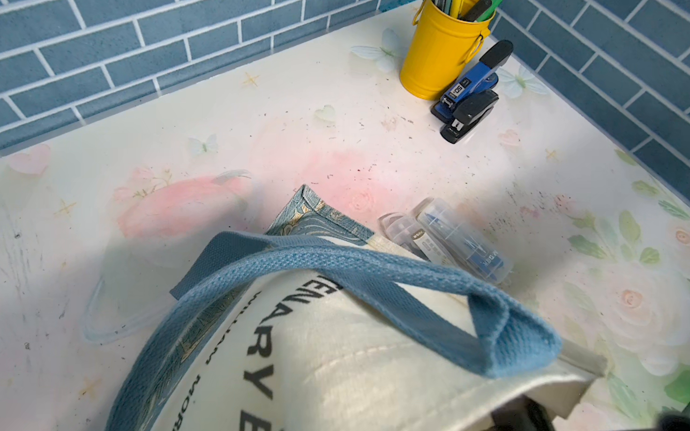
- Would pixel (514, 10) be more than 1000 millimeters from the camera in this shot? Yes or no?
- No.
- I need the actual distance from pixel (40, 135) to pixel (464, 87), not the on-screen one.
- About 632 millimeters.
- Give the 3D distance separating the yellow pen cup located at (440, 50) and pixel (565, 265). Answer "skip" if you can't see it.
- About 331 millimeters.
